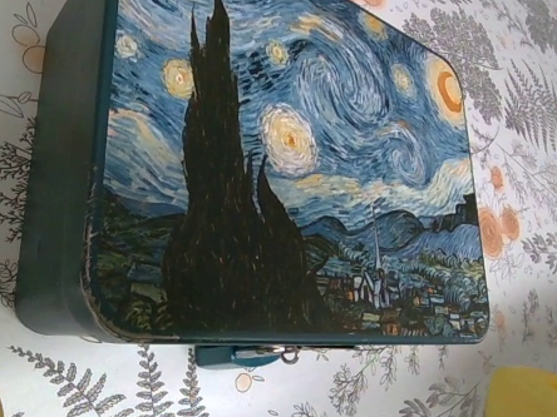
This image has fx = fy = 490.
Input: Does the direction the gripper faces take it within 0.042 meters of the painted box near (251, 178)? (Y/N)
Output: Y
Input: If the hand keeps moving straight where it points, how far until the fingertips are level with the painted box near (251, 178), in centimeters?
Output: 6.0 centimeters
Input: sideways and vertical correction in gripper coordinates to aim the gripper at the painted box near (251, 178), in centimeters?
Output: 0.3 centimeters to the right, 2.0 centimeters up
